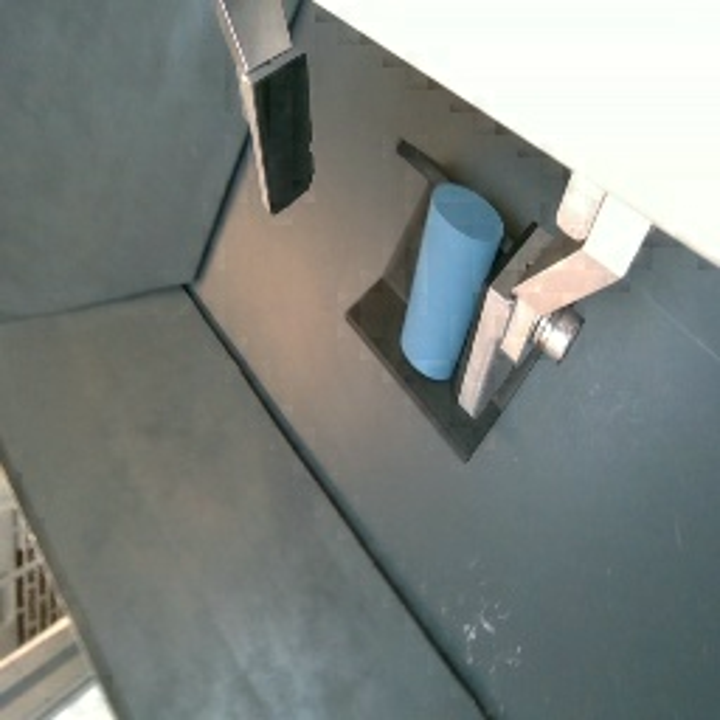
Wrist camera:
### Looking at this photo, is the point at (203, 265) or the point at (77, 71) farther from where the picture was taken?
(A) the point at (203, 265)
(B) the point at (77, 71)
A

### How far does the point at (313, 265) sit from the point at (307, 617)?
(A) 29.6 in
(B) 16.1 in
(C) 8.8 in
C

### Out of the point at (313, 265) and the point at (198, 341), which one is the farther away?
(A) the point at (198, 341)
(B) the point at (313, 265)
A

